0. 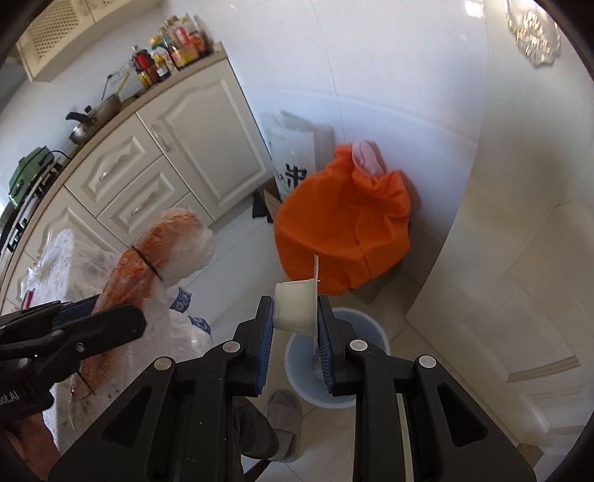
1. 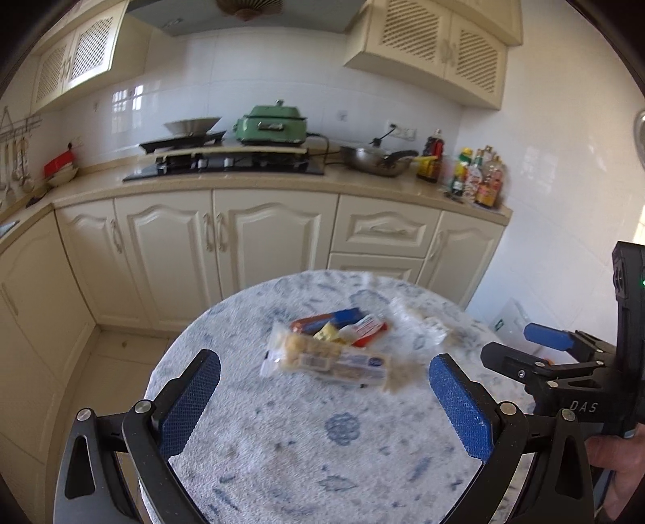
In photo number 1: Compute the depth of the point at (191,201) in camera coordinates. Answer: The point at (191,201) lies at roughly 29.1 inches from the camera.
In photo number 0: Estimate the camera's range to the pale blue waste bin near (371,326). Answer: From the lens, the pale blue waste bin near (371,326) is about 19.9 inches away.
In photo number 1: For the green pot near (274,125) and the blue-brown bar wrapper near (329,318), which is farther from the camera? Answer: From the camera's viewpoint, the farther of the green pot near (274,125) and the blue-brown bar wrapper near (329,318) is the green pot.
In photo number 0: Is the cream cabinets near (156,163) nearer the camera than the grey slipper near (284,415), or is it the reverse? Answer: The nearer to the camera, of the cream cabinets near (156,163) and the grey slipper near (284,415), is the grey slipper.
